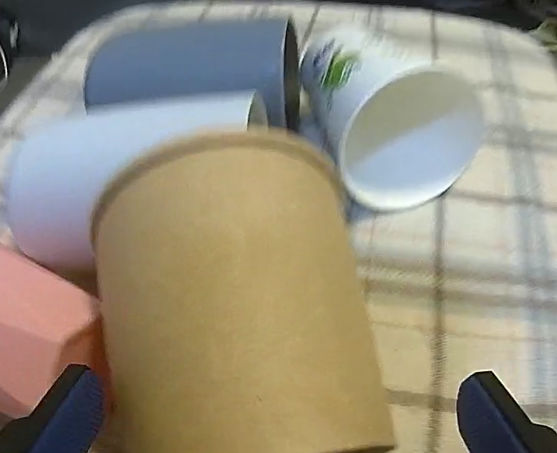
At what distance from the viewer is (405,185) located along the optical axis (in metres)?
0.218

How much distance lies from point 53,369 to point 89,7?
0.751 meters

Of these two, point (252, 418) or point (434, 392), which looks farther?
point (434, 392)

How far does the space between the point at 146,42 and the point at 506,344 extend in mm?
209

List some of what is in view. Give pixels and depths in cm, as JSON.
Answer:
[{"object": "brown paper cup", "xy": [240, 316], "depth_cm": 10.8}, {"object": "white printed cup", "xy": [398, 130], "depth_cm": 19.8}, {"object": "plaid-covered table", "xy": [474, 339], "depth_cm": 17.4}]

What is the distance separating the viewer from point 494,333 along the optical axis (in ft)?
0.573

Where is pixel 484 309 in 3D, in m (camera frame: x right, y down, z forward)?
(0.085, 0.034, 0.182)

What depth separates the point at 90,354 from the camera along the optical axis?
144 mm

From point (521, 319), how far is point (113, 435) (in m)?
0.170

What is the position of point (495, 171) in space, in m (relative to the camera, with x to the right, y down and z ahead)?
(0.113, -0.029, 0.230)

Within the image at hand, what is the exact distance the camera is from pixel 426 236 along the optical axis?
8.20 inches

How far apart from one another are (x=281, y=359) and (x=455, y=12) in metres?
1.582

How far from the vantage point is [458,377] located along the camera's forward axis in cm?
16.5

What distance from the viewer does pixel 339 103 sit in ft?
0.630

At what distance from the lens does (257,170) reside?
0.129 m

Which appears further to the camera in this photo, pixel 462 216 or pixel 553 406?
pixel 462 216

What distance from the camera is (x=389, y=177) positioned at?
214mm

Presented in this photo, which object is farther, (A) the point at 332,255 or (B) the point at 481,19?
(B) the point at 481,19
